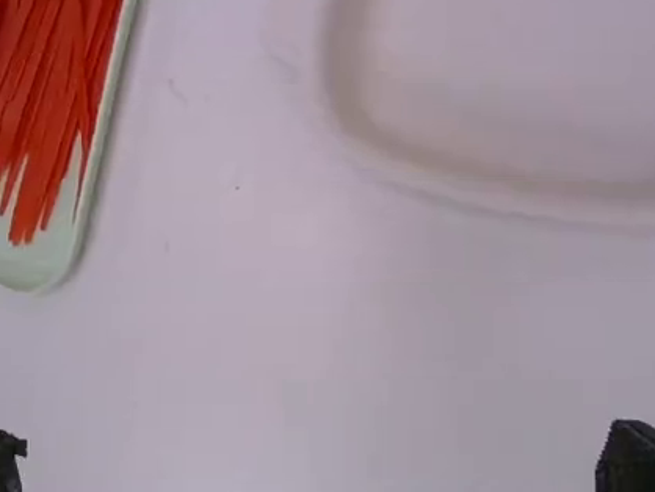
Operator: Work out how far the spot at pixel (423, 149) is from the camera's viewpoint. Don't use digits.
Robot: Twelve inches
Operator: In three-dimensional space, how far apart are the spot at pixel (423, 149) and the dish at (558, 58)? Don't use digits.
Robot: Three inches
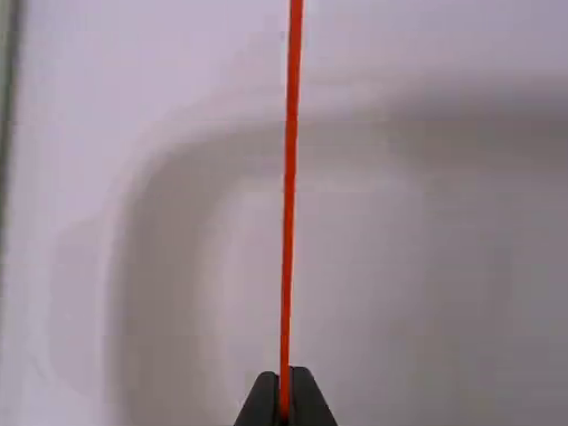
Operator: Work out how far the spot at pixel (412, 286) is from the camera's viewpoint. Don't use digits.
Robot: Six inches
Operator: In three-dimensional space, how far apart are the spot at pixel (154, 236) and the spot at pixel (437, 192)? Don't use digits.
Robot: Five inches
